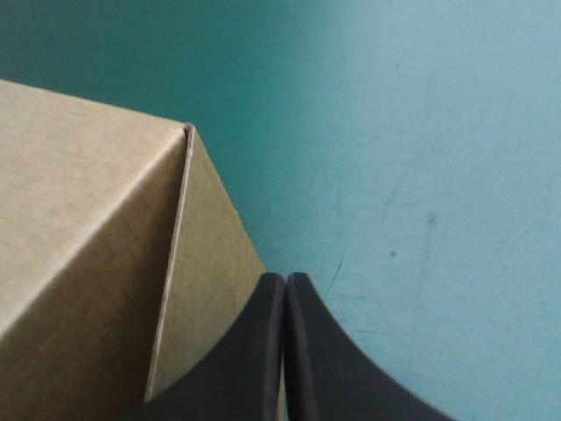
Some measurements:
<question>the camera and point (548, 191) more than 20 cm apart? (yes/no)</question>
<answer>yes</answer>
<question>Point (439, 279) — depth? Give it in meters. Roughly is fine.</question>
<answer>About 0.29 m from the camera.</answer>
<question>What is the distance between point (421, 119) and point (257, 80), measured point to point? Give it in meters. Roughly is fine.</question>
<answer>It's about 0.15 m.</answer>
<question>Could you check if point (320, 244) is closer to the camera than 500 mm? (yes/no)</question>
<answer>yes</answer>
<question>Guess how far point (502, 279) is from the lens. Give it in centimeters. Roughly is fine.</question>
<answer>About 28 cm.</answer>
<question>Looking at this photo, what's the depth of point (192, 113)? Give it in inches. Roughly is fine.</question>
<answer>Depth: 15 in.</answer>
